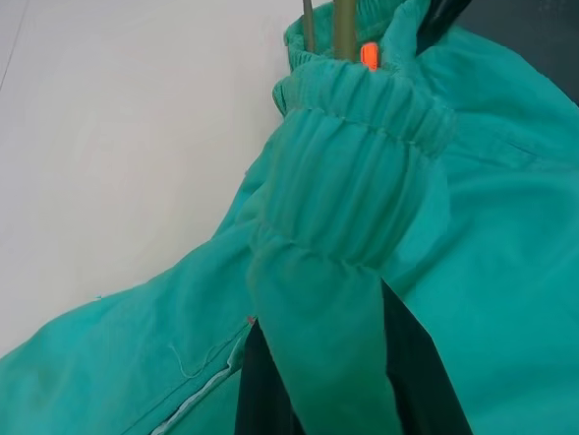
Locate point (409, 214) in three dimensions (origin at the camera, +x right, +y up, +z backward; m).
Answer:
(0.020, 0.001, -0.064)

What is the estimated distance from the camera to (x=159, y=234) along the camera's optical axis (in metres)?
0.23

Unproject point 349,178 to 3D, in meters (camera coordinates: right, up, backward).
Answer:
(0.009, 0.006, -0.060)

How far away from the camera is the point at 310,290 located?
0.06m

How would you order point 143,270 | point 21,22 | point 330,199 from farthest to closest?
point 21,22 → point 143,270 → point 330,199

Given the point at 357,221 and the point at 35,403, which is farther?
the point at 35,403

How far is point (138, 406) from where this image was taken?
0.14 m

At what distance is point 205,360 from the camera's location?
0.14 meters

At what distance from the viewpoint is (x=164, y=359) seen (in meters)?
0.15

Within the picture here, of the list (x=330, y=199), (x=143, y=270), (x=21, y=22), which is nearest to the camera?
(x=330, y=199)

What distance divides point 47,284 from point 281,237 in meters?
0.22

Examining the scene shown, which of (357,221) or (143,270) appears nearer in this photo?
(357,221)

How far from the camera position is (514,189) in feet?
0.55

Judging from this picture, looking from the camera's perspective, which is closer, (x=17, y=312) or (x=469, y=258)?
(x=469, y=258)

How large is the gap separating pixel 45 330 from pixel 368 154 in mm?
180

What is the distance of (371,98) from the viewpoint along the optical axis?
2.42 inches

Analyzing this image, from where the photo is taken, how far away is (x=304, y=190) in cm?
6.2

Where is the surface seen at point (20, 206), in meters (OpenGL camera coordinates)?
(-0.189, 0.008, -0.270)

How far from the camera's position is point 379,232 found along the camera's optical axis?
62mm

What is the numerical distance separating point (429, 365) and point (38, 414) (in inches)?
6.35

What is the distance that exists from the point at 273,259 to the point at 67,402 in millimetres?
140

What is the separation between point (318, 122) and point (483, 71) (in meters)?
0.17

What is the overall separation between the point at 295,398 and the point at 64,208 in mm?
251
